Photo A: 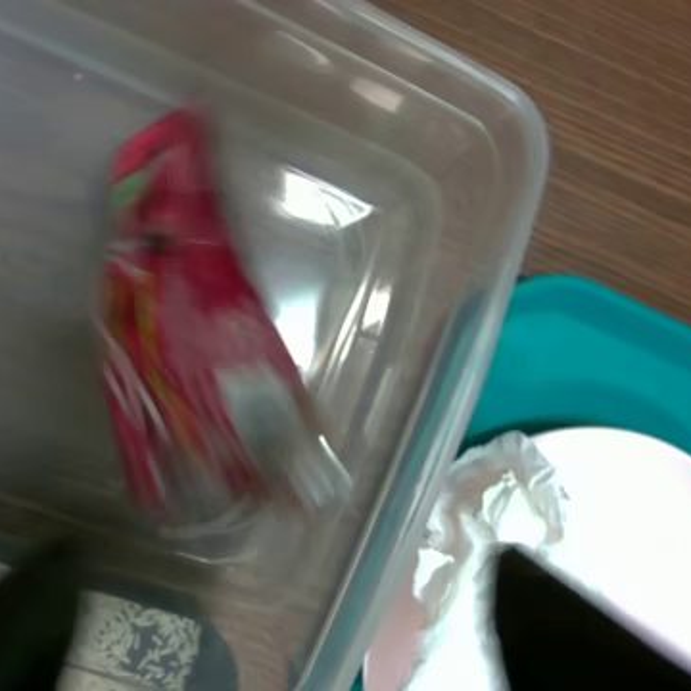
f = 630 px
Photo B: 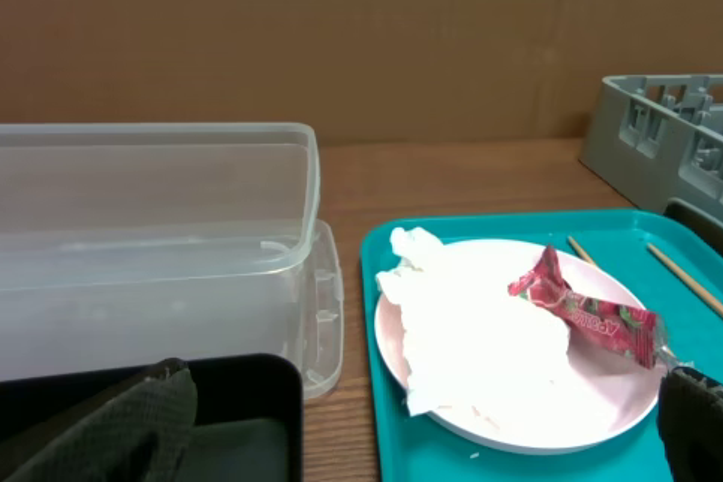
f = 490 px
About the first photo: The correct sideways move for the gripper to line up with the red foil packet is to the left.
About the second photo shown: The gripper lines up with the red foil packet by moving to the right.
